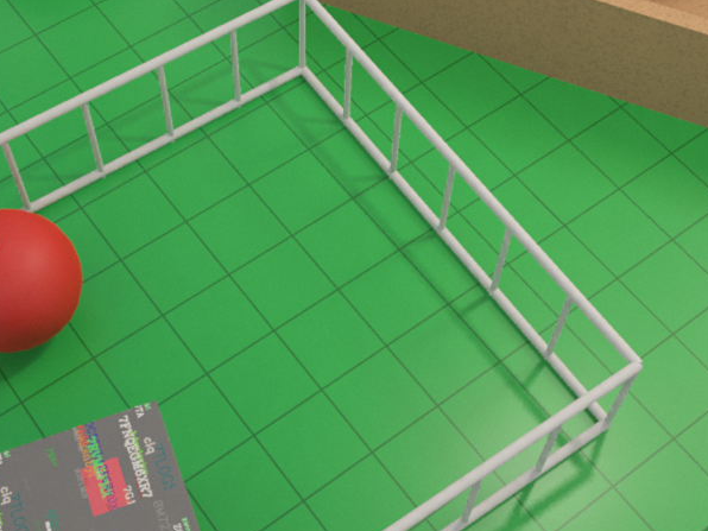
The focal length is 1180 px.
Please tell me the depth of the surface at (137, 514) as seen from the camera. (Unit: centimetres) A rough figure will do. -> 49cm
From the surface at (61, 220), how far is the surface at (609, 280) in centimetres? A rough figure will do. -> 32cm
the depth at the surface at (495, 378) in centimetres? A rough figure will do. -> 64cm
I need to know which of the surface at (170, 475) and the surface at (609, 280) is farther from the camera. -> the surface at (609, 280)
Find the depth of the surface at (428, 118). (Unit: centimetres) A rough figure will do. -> 72cm
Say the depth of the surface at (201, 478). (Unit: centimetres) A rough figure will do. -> 60cm
